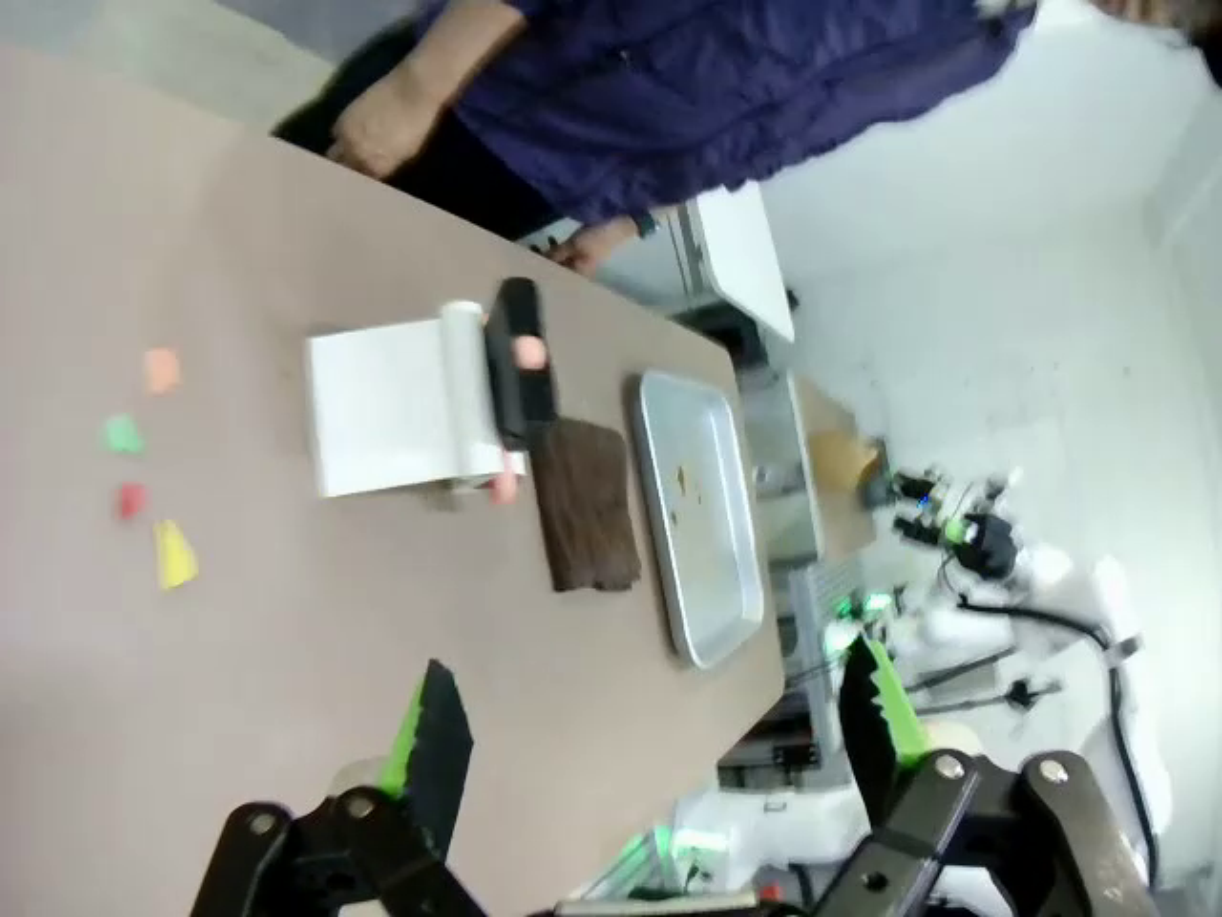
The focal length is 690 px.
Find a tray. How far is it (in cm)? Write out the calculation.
Pixel: (694, 478)
Endpoints: (674, 376), (726, 656)
Size in pixels = √((726 - 674)² + (656 - 376)²) = 285 px
Physical size ≈ 36.7 cm
Depth = focal length × physical size / size in pixels = 690 × 36.7 / 285 = 88.9 cm
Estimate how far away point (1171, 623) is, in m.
3.110
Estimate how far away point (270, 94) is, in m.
1.189
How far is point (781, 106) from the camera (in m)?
0.611
